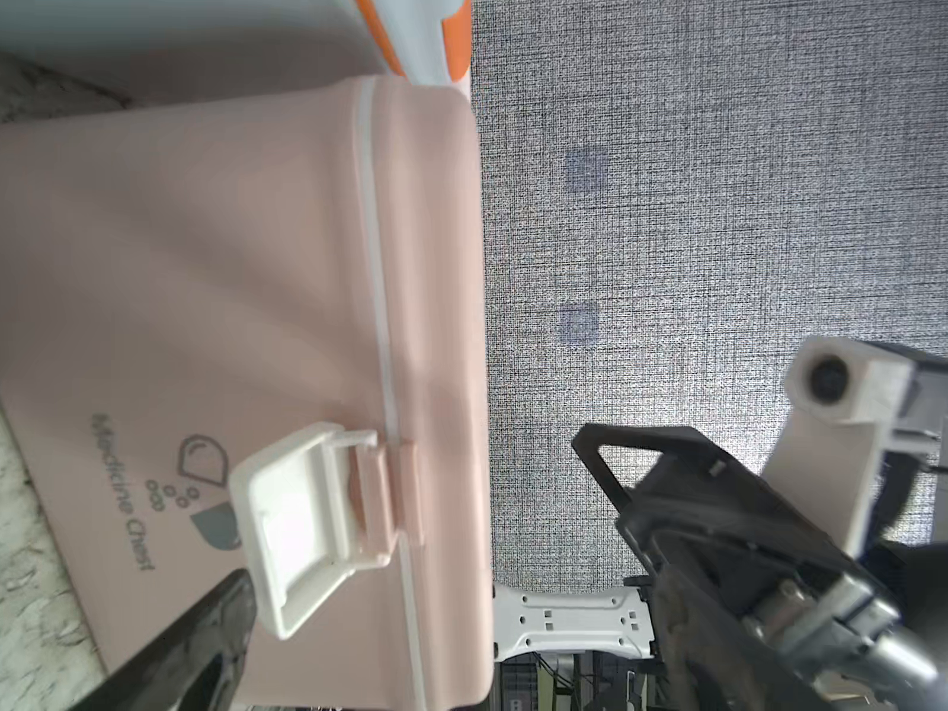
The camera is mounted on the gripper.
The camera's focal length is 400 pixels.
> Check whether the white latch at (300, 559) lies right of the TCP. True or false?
false
